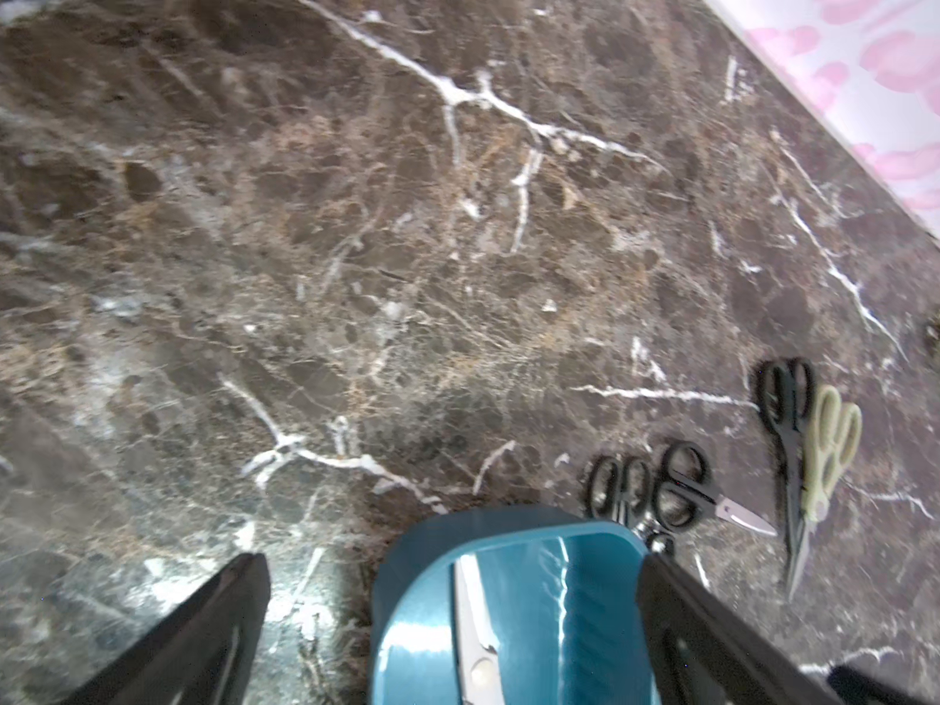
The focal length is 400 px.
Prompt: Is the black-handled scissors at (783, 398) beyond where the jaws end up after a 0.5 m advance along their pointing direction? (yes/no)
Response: no

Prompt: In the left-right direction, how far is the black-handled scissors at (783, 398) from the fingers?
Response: 30.7 cm to the right

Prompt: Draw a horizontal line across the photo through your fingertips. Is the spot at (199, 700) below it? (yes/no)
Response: yes

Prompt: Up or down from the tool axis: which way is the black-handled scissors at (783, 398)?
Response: down

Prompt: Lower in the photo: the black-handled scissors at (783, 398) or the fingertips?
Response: the fingertips

